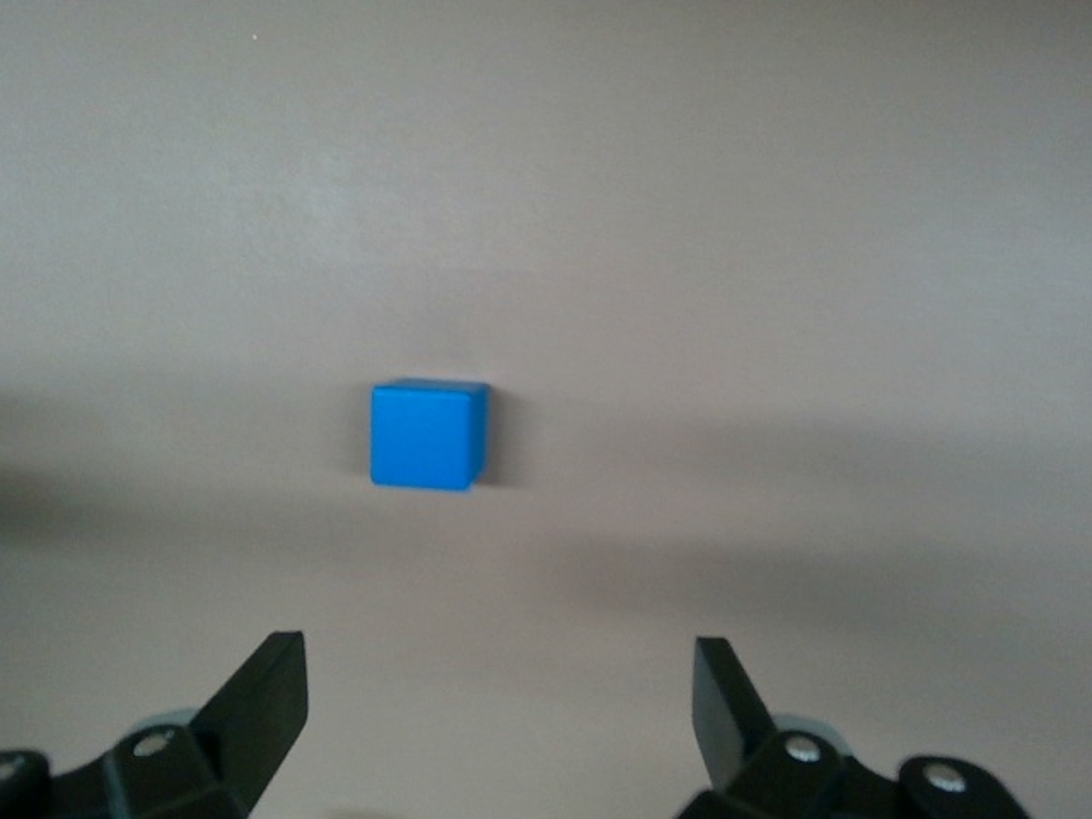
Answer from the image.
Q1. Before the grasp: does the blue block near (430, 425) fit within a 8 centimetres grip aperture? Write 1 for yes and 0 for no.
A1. 1

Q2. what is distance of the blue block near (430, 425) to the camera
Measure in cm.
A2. About 32.3 centimetres from the camera.

